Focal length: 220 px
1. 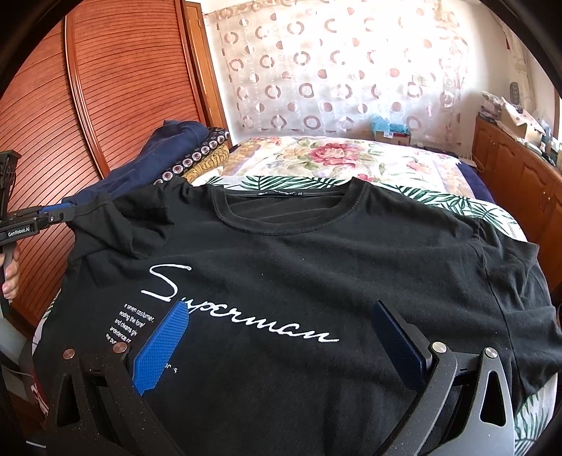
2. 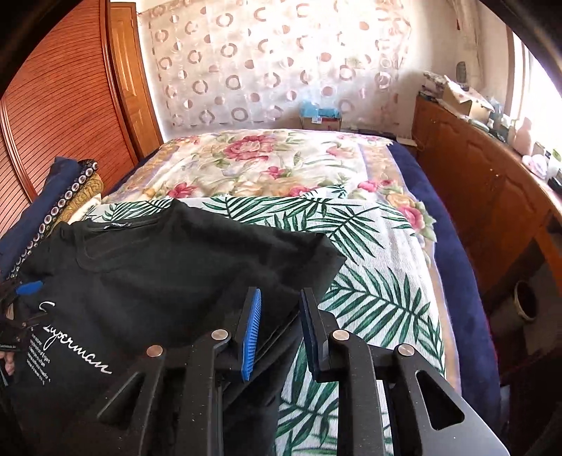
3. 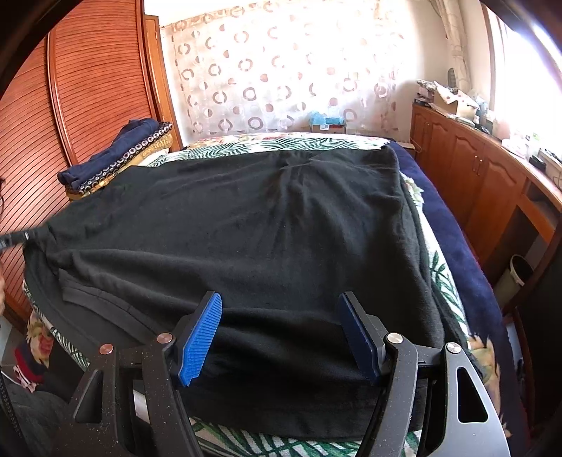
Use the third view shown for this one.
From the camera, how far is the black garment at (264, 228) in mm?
202 millimeters
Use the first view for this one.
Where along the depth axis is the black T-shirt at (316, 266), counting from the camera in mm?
183 millimeters
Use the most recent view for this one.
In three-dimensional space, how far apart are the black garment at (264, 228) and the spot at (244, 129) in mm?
2100 millimeters
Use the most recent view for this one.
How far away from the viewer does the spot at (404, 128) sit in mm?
1646 millimeters
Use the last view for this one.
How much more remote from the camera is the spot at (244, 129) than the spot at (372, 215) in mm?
1781 millimeters
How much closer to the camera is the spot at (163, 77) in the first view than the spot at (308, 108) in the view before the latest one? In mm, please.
765 millimeters
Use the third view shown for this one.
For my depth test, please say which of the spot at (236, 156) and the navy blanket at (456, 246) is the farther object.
the navy blanket at (456, 246)
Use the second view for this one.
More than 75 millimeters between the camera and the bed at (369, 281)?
yes
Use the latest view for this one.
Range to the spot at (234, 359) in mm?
115 millimeters
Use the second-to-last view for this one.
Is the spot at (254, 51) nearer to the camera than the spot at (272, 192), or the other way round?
the spot at (272, 192)
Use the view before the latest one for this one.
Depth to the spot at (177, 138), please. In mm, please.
1150 millimeters
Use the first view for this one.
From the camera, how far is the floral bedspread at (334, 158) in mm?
979 millimeters
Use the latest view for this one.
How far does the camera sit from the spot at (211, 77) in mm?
1611 millimeters
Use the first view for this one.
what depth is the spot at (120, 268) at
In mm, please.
190 millimeters
